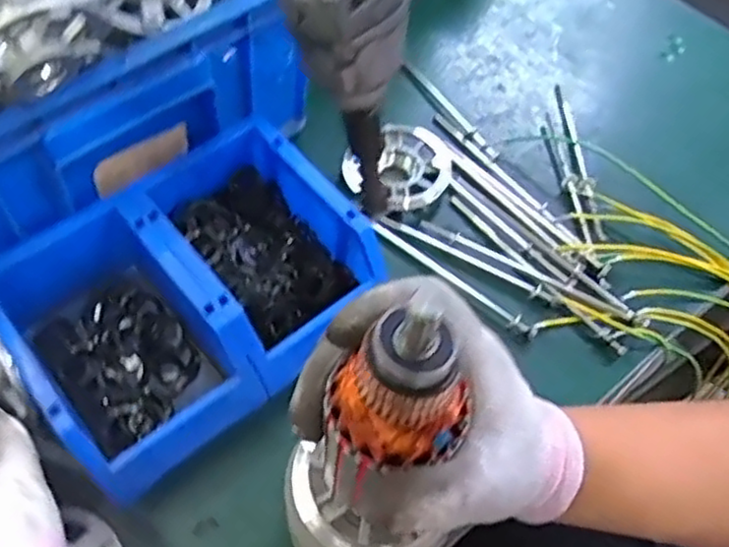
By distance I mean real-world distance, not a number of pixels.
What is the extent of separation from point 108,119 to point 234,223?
0.355 feet

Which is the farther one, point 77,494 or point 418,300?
point 77,494

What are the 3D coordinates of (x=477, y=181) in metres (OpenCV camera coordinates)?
(0.086, -0.070, 0.538)

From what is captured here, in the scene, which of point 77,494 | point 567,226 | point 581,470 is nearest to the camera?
point 581,470

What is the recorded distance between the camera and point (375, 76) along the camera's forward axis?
0.747 ft

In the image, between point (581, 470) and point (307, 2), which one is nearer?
point (307, 2)

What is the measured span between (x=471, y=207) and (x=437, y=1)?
21.6cm

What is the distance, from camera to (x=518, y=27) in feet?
2.097

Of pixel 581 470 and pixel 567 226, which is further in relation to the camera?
pixel 567 226

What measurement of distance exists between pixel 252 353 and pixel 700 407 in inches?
9.22

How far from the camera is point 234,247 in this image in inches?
18.27

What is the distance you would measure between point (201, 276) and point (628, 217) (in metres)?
0.311

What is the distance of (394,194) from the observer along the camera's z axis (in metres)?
0.521

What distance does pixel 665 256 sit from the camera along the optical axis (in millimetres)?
507

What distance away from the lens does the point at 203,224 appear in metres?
0.467

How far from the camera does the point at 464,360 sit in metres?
0.262

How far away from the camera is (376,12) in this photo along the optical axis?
0.670 feet

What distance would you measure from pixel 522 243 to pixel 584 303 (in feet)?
0.198

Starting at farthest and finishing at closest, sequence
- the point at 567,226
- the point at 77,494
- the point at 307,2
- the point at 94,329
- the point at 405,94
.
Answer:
the point at 405,94 → the point at 567,226 → the point at 94,329 → the point at 77,494 → the point at 307,2

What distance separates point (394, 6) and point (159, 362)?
0.307m

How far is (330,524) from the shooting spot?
13.00 inches

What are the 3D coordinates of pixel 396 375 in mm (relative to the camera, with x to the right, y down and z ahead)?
(10, 30, 208)

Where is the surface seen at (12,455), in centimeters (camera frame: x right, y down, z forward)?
(-15.6, 8.1, 30.2)
